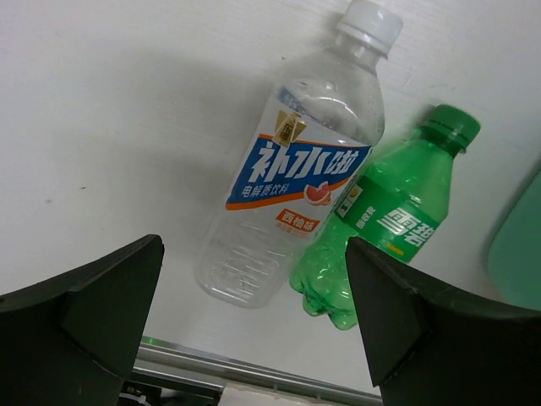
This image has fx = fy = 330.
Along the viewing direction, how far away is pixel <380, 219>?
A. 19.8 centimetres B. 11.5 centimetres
A.
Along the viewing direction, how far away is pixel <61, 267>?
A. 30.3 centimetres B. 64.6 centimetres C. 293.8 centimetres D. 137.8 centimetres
A.
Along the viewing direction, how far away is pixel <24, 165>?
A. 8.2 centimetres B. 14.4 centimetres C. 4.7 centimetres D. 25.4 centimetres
D.
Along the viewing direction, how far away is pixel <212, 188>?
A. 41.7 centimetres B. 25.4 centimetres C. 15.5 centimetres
B.
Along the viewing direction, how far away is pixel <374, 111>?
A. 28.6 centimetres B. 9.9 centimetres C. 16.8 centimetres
C.
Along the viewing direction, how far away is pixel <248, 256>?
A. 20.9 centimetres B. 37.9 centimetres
A.
